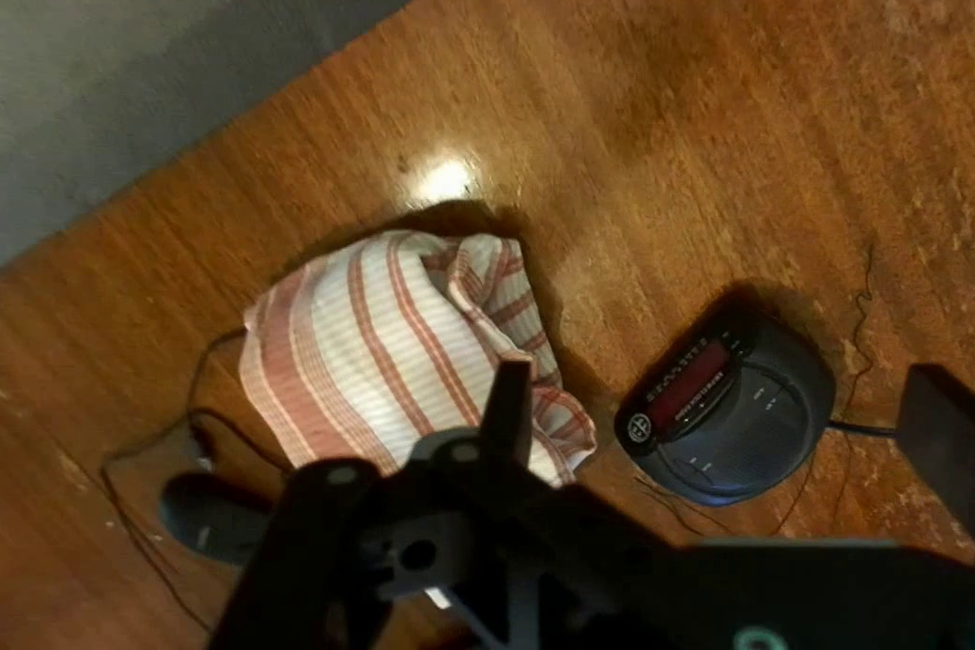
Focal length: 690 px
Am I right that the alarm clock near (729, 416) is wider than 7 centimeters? Yes.
